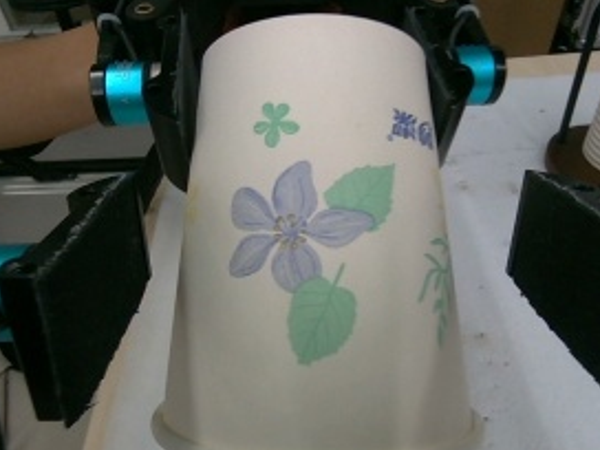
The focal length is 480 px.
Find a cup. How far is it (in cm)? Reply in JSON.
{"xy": [316, 398], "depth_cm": 7.5}
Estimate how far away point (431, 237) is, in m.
0.09
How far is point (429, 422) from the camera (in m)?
0.08
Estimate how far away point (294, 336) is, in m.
0.08
